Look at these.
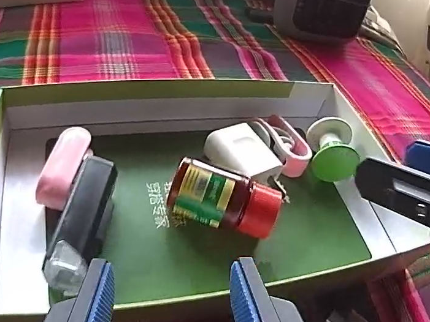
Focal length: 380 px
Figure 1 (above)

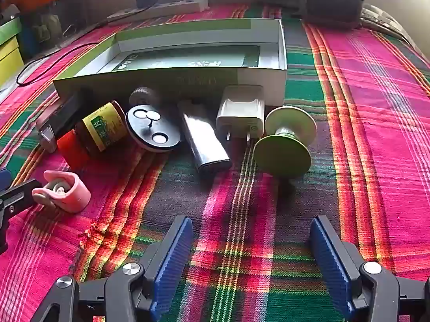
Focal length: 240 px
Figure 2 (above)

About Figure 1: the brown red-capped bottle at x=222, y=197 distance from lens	188 mm
